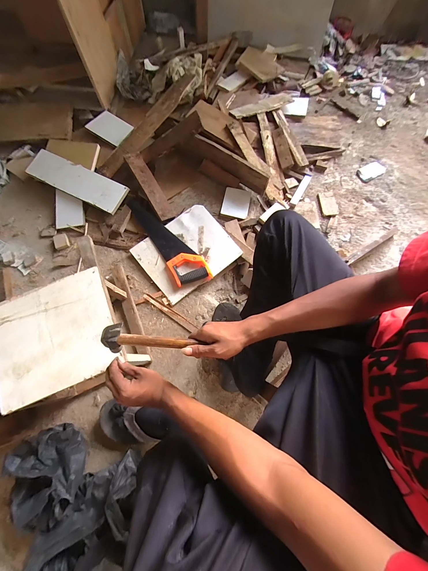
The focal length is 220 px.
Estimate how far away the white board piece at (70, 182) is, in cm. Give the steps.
Endpoints: (32, 160), (122, 201)
Real size: about 37.9 cm
Apparent size = sqrt((122 - 32)^2 + (201 - 160)^2) = 99 px
Distance from the camera = focal length * real size / apparent size = 220 * 37.9 / 99 = 84.2 cm
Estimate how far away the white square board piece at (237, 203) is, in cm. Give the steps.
Endpoints: (238, 188), (232, 218)
Real size: about 11.7 cm
Apparent size = sqrt((238 - 232)^2 + (218 - 188)^2) = 31 px
Distance from the camera = focal length * real size / apparent size = 220 * 11.7 / 31 = 83.0 cm
